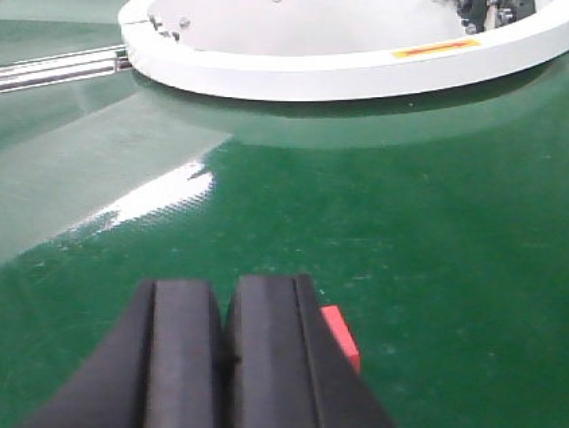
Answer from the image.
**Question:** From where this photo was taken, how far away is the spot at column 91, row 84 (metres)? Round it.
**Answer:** 0.76 metres

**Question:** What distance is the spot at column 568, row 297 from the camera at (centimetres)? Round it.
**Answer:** 38 centimetres

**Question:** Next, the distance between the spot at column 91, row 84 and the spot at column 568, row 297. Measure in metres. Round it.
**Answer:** 0.57 metres

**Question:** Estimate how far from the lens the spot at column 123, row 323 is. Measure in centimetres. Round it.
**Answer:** 11 centimetres

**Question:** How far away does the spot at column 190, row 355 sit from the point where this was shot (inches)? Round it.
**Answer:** 4 inches

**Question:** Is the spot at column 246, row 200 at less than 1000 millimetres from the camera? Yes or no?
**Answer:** yes

